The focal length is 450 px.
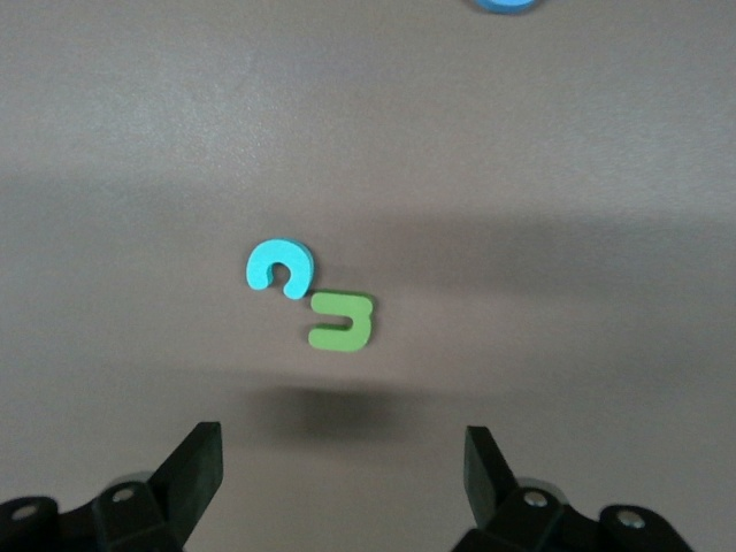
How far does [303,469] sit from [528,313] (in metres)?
0.120

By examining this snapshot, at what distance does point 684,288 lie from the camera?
17.9 cm

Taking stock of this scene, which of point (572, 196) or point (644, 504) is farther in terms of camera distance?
point (644, 504)

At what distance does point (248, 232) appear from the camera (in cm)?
17.8

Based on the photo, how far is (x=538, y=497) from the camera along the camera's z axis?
106 millimetres

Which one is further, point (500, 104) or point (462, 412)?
point (462, 412)

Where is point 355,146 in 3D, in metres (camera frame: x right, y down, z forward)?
(-0.006, -0.051, 0.170)

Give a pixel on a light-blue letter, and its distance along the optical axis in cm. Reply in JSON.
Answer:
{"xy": [299, 265], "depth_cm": 17.1}

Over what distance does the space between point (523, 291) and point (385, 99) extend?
9.3cm

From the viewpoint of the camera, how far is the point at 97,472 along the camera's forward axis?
0.659ft

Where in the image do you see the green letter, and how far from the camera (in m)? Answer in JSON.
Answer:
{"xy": [361, 323], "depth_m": 0.178}

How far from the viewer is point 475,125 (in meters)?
0.168

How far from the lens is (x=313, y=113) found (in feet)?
0.550

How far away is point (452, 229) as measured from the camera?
0.176 meters

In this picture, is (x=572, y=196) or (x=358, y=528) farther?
(x=358, y=528)

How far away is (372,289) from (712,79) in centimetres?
14.8

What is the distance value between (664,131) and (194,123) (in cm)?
17.8

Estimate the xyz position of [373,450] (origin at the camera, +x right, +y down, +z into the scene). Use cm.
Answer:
(0.1, 7.5, 19.7)

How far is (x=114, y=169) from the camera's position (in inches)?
6.82
